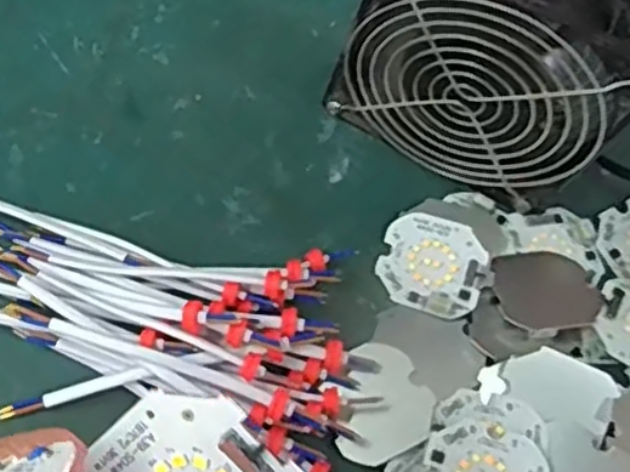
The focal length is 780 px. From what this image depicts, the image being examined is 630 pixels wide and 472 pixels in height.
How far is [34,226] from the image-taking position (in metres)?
0.35

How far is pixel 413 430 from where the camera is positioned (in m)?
0.35

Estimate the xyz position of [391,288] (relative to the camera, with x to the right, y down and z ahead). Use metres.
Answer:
(0.033, 0.024, 0.384)

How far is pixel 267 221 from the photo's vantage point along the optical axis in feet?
1.26

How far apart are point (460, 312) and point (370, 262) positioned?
46mm

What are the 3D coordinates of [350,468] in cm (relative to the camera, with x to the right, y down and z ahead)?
(1.2, 9.8, 34.1)

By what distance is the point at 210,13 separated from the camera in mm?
430

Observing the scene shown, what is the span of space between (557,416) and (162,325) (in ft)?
0.56

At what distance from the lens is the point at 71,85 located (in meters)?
0.39

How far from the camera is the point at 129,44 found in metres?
0.41

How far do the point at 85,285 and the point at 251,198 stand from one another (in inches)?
3.78

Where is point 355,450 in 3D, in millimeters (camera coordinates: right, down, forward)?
(14, 91, 343)

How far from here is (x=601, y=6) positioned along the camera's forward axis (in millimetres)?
328

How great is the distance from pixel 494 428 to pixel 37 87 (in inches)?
10.67

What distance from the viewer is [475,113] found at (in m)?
0.37

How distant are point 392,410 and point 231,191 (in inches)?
5.02

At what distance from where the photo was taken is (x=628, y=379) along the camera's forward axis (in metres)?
0.37
